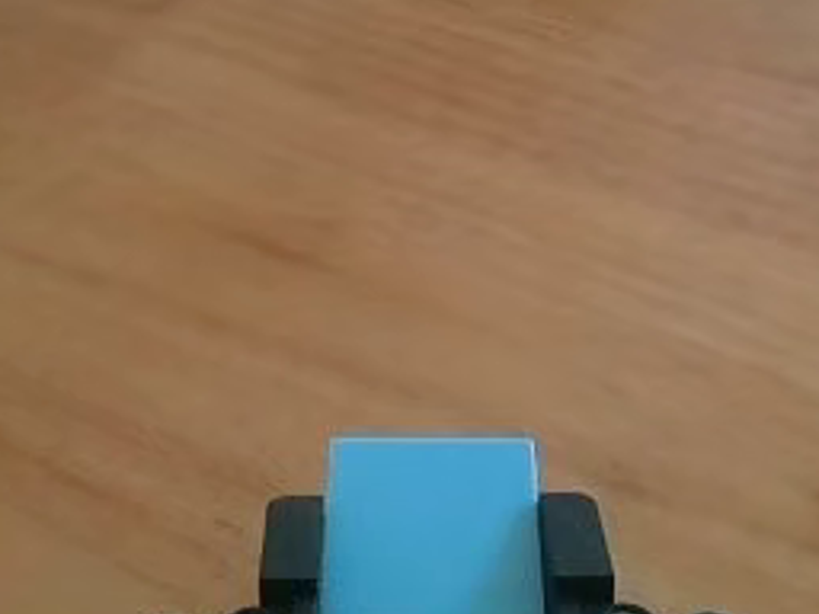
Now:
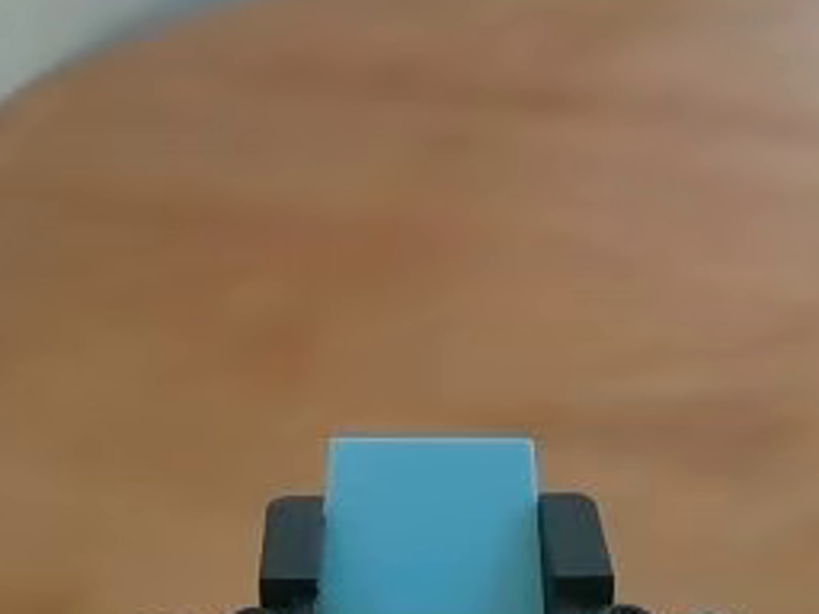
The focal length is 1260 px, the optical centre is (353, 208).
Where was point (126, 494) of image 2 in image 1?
[386, 124]
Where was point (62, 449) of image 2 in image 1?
[304, 64]
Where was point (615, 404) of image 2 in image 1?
out of view
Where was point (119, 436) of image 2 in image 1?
[377, 58]
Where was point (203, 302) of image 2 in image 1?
out of view
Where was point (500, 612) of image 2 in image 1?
moved
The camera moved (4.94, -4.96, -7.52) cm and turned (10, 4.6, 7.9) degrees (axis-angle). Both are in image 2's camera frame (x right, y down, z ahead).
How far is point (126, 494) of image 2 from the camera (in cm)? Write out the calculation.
Match in image 1: (386, 124)
Lens distortion: small
With the camera's turn undone = (386, 124) rotated by (-10, -4.6, -7.9) degrees = (288, 347)
Disparity in x = 288 - 126 = 162 px
Pixels from centre = 288 - 353 = -65 px
Depth = (focal length · move right - pixels from centre · move ahead) / disparity = (1260 · 4.94 - (-65) · (-7.52)) / 162 = (6224.4 - 488.8) / 162 = 5735.6 / 162 = 35.4 cm
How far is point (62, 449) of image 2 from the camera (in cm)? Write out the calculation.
Match in image 1: (304, 64)
Lens distortion: small
With the camera's turn undone = (304, 64) rotated by (-10, -4.6, -7.9) degrees = (198, 299)
Disparity in y = 299 - 449 = -150 px
Pixels from centre = 299 - 208 = 91 px
Depth = (focal length · move down - pixels from centre · move ahead) / disparity = (1260 · (-4.96) - 91 · (-7.52)) / (-150) = (-6249.6 - (-684.32)) / (-150) = -5565.28 / (-150) = 37.1 cm
